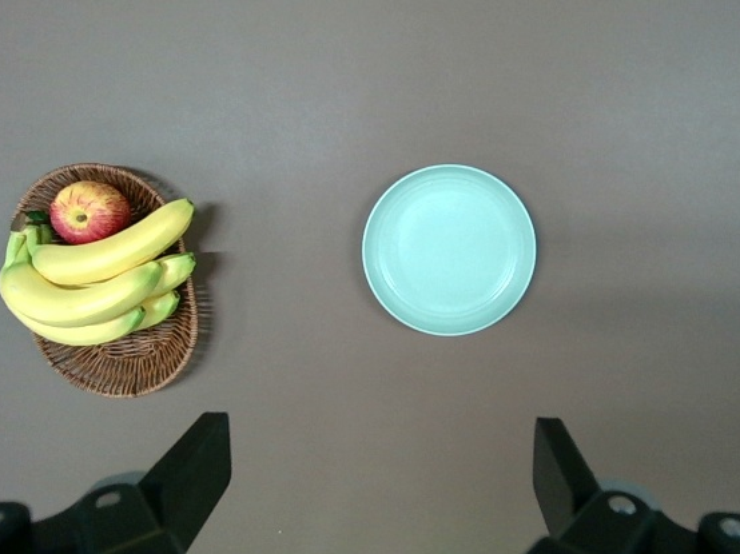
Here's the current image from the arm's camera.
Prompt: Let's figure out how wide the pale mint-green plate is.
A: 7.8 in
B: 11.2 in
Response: A

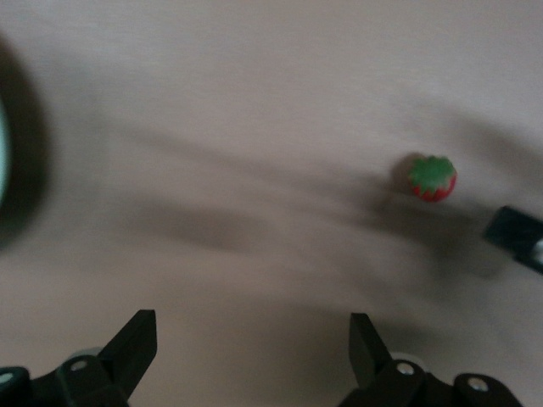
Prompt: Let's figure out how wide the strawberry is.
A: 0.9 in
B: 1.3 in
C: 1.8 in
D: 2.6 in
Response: B

